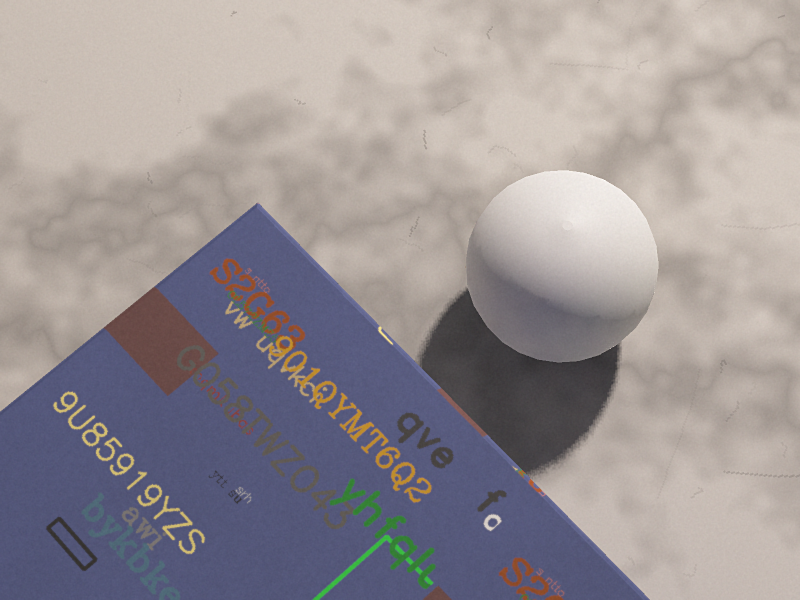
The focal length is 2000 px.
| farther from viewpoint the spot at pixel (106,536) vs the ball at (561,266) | The ball at (561,266) |
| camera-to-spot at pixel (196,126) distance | 49 centimetres |
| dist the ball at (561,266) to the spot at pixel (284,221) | 8 centimetres |
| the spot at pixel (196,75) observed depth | 49 centimetres |
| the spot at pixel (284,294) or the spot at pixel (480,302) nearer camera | The spot at pixel (284,294) |
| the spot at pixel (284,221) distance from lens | 48 centimetres |
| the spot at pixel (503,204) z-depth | 44 centimetres |
